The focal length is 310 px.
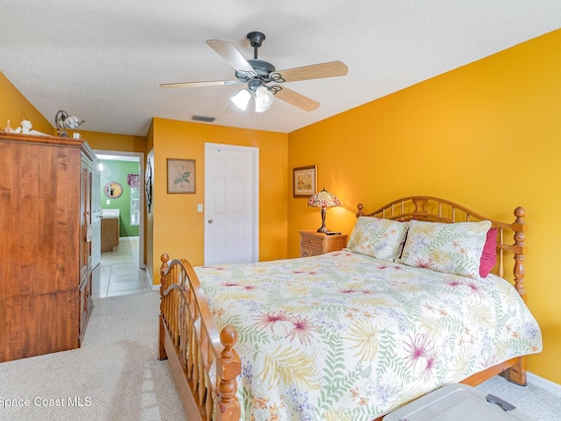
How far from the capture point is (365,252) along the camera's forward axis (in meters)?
2.94

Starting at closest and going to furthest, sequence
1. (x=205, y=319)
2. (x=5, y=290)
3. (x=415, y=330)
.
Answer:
(x=205, y=319) → (x=415, y=330) → (x=5, y=290)

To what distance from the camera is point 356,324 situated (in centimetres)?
146

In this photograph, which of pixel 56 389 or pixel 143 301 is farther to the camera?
pixel 143 301

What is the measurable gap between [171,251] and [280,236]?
1.84m

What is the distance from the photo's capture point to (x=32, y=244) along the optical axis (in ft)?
8.19

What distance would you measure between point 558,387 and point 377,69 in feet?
9.07

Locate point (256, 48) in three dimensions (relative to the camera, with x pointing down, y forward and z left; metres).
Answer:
(-1.14, 2.15, 0.17)

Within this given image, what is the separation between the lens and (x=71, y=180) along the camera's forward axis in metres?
2.63

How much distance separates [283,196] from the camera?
532 cm

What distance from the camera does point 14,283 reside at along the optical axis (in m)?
2.44

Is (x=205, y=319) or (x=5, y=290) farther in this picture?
(x=5, y=290)

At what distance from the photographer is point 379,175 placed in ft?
11.7

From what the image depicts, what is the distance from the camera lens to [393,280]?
6.99 ft

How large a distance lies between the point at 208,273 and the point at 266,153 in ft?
10.4

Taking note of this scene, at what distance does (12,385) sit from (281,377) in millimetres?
2178

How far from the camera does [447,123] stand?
286 cm

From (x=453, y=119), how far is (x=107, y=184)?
935 centimetres

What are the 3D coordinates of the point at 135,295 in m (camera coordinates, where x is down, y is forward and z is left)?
(1.16, 4.12, 1.97)

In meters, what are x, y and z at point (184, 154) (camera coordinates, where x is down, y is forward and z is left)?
(-0.81, 4.43, 1.41)

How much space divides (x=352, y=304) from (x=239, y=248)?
138 inches

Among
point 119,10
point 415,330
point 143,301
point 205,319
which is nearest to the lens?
point 205,319

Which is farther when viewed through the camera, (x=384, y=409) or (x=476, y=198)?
(x=476, y=198)
